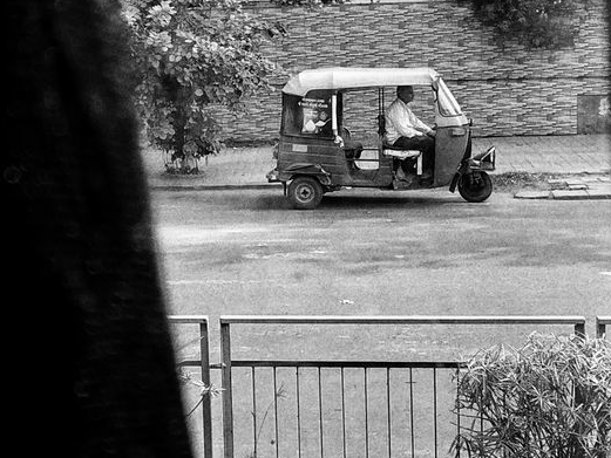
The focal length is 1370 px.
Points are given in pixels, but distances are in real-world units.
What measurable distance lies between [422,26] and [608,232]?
5549mm

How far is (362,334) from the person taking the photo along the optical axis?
20.8ft

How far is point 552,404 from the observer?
3.54m

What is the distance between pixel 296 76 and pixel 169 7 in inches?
72.3

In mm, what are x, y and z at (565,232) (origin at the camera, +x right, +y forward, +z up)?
(1840, 9831, -21)

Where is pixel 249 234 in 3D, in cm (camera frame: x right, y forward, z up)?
(-41, 1004, -4)

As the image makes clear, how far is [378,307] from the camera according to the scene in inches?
294

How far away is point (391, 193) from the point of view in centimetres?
1191

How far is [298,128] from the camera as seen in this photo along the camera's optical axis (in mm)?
11256

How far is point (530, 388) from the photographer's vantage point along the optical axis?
3547mm

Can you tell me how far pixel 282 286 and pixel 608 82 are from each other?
764 cm

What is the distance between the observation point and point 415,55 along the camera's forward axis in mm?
15187

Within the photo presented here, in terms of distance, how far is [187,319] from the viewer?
4237mm

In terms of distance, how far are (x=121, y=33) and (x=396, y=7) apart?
14.9 metres

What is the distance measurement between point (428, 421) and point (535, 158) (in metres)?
9.05

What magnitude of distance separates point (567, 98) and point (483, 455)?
11815mm

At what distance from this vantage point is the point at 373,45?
15.2 meters

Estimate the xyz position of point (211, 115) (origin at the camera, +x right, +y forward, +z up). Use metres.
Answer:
(-0.94, 13.67, 1.14)

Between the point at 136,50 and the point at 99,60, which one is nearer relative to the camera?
the point at 99,60
